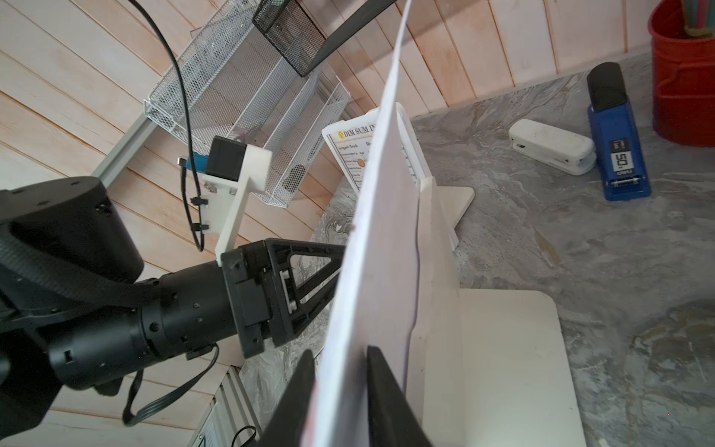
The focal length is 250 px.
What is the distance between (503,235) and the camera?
339 millimetres

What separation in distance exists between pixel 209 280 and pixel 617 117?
0.424m

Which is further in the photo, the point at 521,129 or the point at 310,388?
the point at 521,129

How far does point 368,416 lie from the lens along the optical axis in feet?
0.256

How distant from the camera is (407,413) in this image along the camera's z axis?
0.063 meters

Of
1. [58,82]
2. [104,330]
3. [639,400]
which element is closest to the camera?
[104,330]

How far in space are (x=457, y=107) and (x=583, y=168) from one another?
30.0cm

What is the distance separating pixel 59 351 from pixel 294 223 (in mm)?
571

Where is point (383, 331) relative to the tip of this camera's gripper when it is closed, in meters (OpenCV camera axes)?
(0.016, -0.008, 0.006)

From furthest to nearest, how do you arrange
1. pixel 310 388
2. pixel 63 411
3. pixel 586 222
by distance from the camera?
pixel 63 411 → pixel 586 222 → pixel 310 388

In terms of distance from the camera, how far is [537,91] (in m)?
0.414

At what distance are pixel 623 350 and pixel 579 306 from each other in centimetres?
4.3

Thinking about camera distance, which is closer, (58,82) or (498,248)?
(498,248)

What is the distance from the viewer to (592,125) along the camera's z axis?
30.4cm

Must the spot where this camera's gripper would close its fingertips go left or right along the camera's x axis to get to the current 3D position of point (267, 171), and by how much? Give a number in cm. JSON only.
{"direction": "left", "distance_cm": 5.8}

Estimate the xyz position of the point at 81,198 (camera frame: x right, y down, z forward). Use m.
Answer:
(-0.128, -0.010, 0.122)

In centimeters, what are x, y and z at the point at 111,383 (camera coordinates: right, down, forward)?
(-15.5, 10.3, 16.7)

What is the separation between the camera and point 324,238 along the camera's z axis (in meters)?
0.653

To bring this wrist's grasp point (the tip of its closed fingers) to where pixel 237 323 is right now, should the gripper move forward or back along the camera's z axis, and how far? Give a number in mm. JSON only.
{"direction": "forward", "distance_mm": 58}

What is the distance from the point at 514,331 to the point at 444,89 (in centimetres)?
48.3

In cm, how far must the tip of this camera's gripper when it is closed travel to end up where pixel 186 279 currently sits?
12.8

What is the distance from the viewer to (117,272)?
0.466 feet

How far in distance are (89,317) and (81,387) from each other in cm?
3.8

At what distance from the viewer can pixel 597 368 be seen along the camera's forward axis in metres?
0.224

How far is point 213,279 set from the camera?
0.168 m

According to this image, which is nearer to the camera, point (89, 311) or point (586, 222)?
point (89, 311)

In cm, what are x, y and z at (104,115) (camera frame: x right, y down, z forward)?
(-45.7, -18.7, 47.8)
